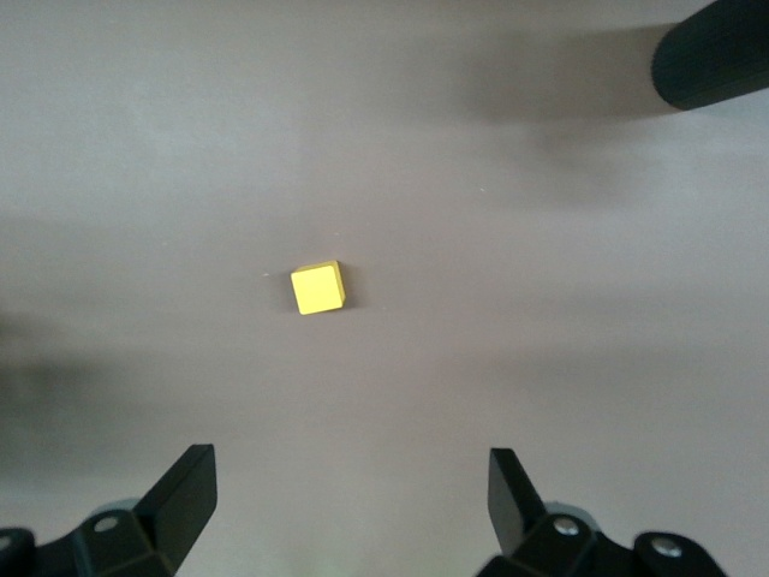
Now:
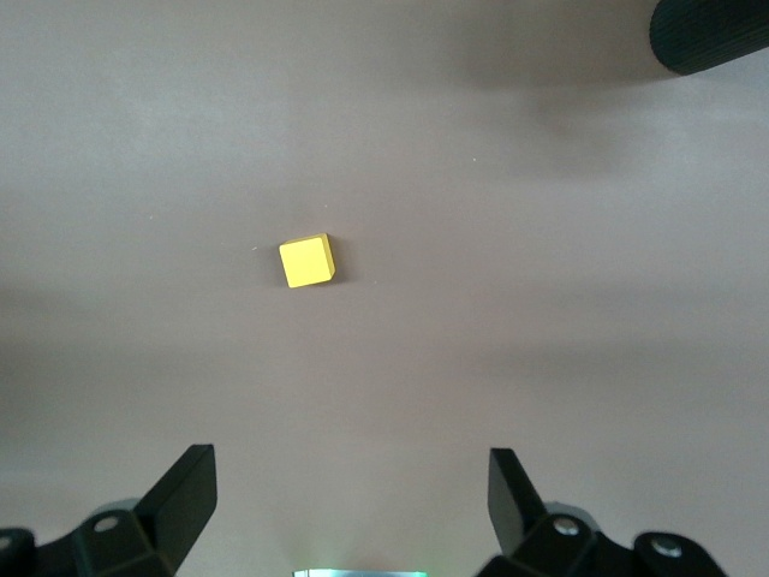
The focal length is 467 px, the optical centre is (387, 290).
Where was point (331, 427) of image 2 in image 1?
[339, 450]
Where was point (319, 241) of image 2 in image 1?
[330, 268]
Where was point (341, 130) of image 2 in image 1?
[353, 160]
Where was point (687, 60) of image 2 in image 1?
[689, 97]
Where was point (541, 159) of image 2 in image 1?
[547, 189]
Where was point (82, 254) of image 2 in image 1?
[95, 279]
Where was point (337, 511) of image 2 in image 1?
[344, 534]
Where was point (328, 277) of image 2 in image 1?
[339, 304]
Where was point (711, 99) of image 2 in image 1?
[712, 133]
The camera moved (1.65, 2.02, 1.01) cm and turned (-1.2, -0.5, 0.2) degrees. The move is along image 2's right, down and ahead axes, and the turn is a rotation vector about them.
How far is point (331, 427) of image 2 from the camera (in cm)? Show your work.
Match in image 1: (339, 450)
Lens distortion: small
Without the rotation = (339, 450) rotated by (1.2, 0.5, -0.2) degrees = (344, 439)
Shift in x = 344 - 331 = 13 px
Pixels from centre = 344 - 387 = -43 px
Depth = (focal length · move right - pixels from centre · move ahead) / shift = (467 · 1.65 - (-43) · 1.01) / 13 = (770.55 - (-43.43)) / 13 = 813.98 / 13 = 62.6 cm
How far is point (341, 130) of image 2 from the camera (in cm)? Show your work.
Match in image 1: (353, 160)
Lens distortion: small
Without the rotation = (353, 160) rotated by (1.2, 0.5, -0.2) degrees = (356, 150)
Shift in y = 150 - 130 = 20 px
Pixels from centre = 150 - 290 = -140 px
Depth = (focal length · move down - pixels from centre · move ahead) / shift = (467 · 2.02 - (-140) · 1.01) / 20 = (943.34 - (-141.4)) / 20 = 1084.74 / 20 = 54.2 cm
